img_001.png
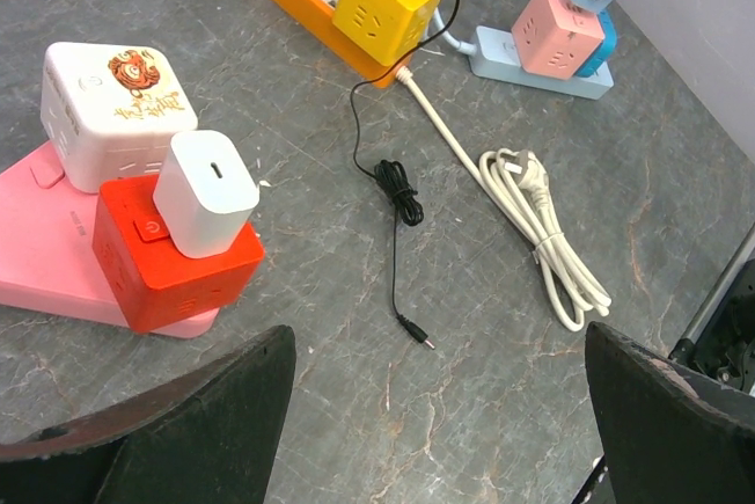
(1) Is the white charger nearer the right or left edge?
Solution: Left
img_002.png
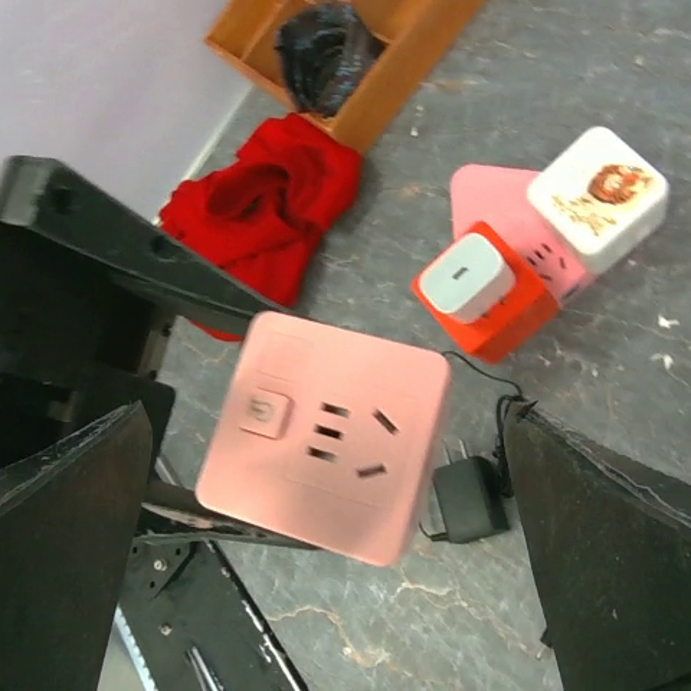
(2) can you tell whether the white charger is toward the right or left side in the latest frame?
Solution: Right
